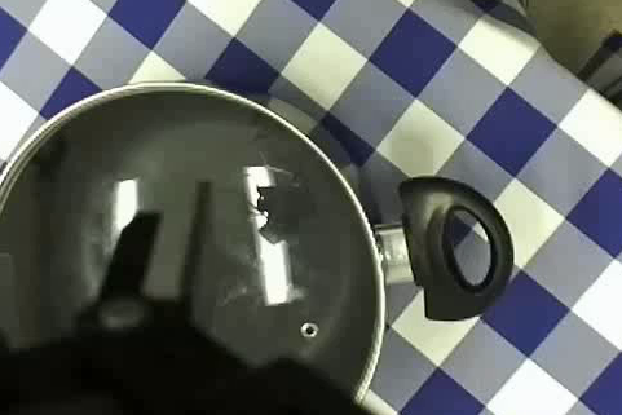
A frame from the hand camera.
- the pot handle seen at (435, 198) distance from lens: 51.8 centimetres
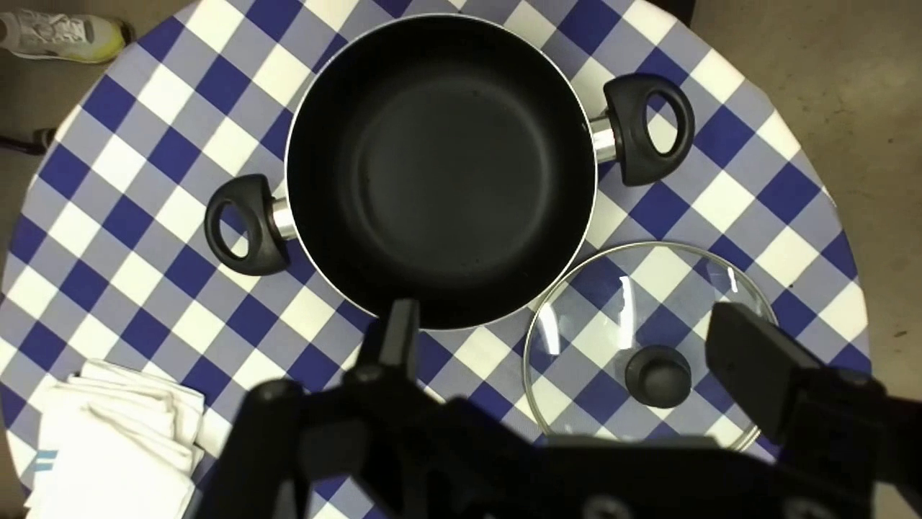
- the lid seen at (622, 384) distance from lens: 53.1 centimetres
